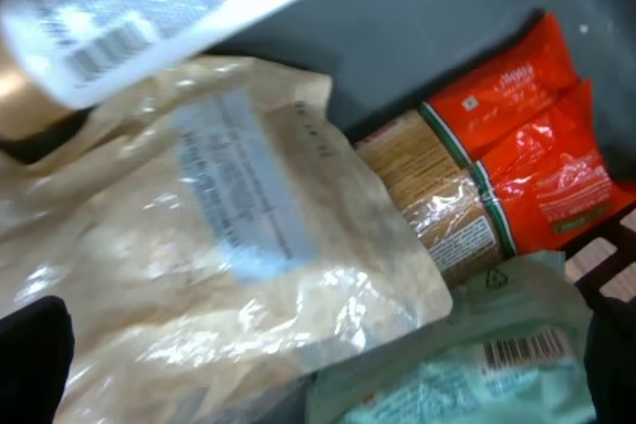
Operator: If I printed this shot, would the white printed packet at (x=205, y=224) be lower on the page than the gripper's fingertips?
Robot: No.
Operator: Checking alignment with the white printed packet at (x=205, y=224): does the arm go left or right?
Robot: That's left.
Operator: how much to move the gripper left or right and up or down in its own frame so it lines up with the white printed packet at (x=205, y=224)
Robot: Shift 4.3 centimeters to the left and 3.4 centimeters down.
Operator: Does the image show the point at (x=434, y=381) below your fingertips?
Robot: Yes.
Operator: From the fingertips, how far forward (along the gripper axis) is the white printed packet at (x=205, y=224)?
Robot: 8.3 centimeters in the pointing direction.
